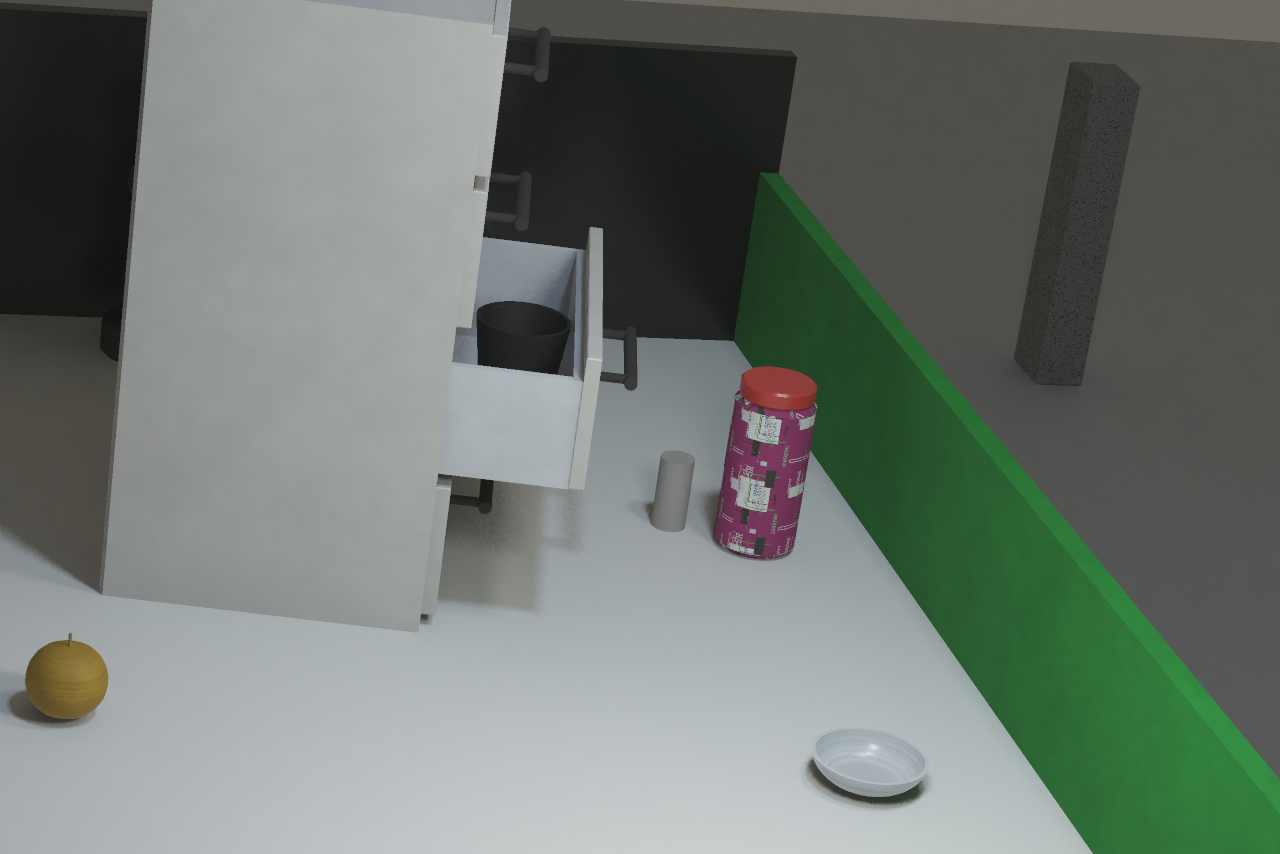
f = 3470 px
The cylinder at column 672, row 491 and the bowl at column 869, row 761 are 0.42 meters apart.
Taking depth into account, point column 574, row 679 and the jar at column 766, row 462 are 0.32 meters apart.
The estimated depth of point column 1098, row 432 from the camera is 5.47 meters.
The camera sees the bowl at column 869, row 761 at a depth of 2.64 meters.
Point column 574, row 679 lies at roughly 2.71 meters from the camera.
Point column 281, row 457 and point column 377, row 606 sit about 0.15 meters from each other.
Along the camera's viewing axis, the jar at column 766, row 462 is 2.93 meters out.
Of point column 1074, row 173 and point column 377, row 606, the more distant from the viewpoint is point column 1074, row 173.
